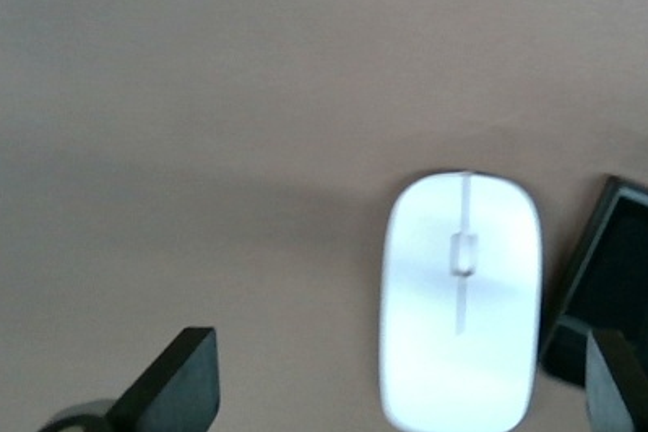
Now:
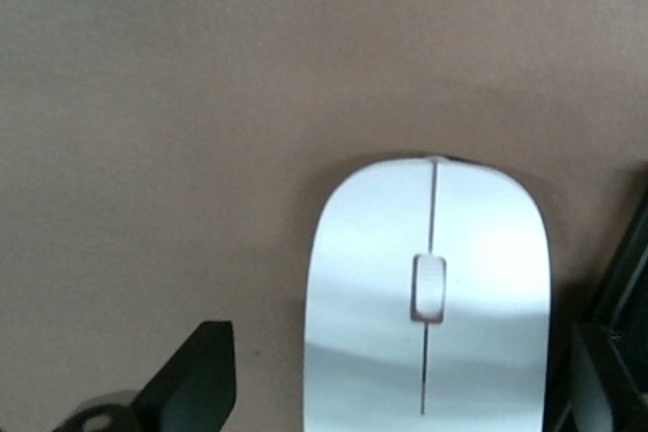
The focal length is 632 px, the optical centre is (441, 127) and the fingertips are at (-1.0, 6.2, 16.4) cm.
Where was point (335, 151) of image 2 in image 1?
[399, 169]
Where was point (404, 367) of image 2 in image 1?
[446, 305]
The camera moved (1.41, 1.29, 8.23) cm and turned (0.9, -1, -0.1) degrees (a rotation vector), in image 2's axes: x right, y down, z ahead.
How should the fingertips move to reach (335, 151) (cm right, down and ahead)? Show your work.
Match in image 1: (399, 169)
Lens distortion: small
Without the rotation = (399, 169) rotated by (-0.9, 1, 0.1) degrees = (410, 179)
Disparity in x = 410 - 335 = 75 px
Pixels from centre = 410 - 441 = -31 px
Depth = (focal length · move right - pixels from centre · move ahead) / disparity = (632 · 1.41 - (-31) · 8.23) / 75 = (891.12 - (-255.13)) / 75 = 1146.25 / 75 = 15.3 cm
Right of the camera = (x - centre x) · depth / focal length = (335 - 441) · 15.3 / 632 = -2.6 cm
Down from the camera = (y - centre y) · depth / focal length = (151 - 127) · 15.3 / 632 = 0.6 cm
Offset = (right, down, depth) - fingertips = (-2.6, 0.6, 15.3) - (-1.0, 6.2, 16.4) = (-1.6, -5.6, -1.1) cm
Would closing now pinch that exact spot? no
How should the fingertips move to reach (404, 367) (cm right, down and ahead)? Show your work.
Match in image 1: (446, 305)
Lens distortion: small
Without the rotation = (446, 305) rotated by (-0.9, 1, 0.1) degrees = (457, 316)
Disparity in x = 457 - 404 = 53 px
Pixels from centre = 457 - 441 = 16 px
Depth = (focal length · move right - pixels from centre · move ahead) / disparity = (632 · 1.41 - 16 · 8.23) / 53 = (891.12 - 131.68) / 53 = 759.44 / 53 = 14.3 cm
Right of the camera = (x - centre x) · depth / focal length = (404 - 441) · 14.3 / 632 = -0.8 cm
Down from the camera = (y - centre y) · depth / focal length = (367 - 127) · 14.3 / 632 = 5.4 cm
Offset = (right, down, depth) - fingertips = (-0.8, 5.4, 14.3) - (-1.0, 6.2, 16.4) = (0.2, -0.8, -2.1) cm
Would closing now pinch that exact spot? yes
